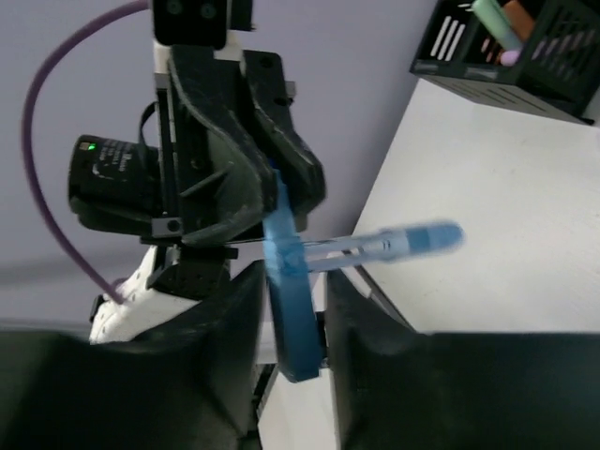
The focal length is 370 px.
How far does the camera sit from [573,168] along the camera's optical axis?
0.402 m

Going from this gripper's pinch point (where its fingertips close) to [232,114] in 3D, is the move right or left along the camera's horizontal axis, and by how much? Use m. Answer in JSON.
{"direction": "left", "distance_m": 0.026}

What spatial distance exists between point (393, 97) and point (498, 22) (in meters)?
0.369

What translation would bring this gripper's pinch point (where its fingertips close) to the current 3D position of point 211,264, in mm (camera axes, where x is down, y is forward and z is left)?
(15, 149, 72)

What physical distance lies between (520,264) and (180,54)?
0.428m

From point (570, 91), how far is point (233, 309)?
17.34 inches

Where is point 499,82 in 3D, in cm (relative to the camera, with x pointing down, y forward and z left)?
(-13.8, 36.0, -18.9)

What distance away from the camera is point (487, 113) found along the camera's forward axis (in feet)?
1.738

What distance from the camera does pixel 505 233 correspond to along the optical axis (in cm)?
46.2

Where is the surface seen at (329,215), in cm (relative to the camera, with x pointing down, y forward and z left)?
(-1.6, 81.2, -4.7)

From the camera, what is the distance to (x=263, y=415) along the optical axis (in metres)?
1.013

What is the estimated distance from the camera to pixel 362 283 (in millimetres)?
715

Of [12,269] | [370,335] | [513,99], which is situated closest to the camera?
[370,335]

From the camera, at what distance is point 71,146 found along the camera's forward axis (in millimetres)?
599

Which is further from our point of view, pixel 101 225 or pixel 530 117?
pixel 530 117

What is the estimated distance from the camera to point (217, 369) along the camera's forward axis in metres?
0.069

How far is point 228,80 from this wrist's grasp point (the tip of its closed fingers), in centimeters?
10.6

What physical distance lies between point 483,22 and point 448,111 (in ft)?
0.748

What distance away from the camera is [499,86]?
1.217ft

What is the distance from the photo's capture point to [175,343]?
0.216 feet

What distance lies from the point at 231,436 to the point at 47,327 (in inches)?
32.07

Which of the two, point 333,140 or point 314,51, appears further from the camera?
point 333,140

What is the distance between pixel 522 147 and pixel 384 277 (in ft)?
1.026

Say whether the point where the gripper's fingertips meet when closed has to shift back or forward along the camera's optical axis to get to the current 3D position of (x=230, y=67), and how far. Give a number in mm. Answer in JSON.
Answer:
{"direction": "forward", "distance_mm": 49}

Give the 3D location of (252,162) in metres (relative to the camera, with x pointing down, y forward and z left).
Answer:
(-0.021, 0.127, 0.019)

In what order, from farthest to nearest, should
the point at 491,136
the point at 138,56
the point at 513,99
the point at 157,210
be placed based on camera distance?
the point at 138,56 > the point at 491,136 > the point at 513,99 > the point at 157,210

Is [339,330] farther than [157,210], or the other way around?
[157,210]
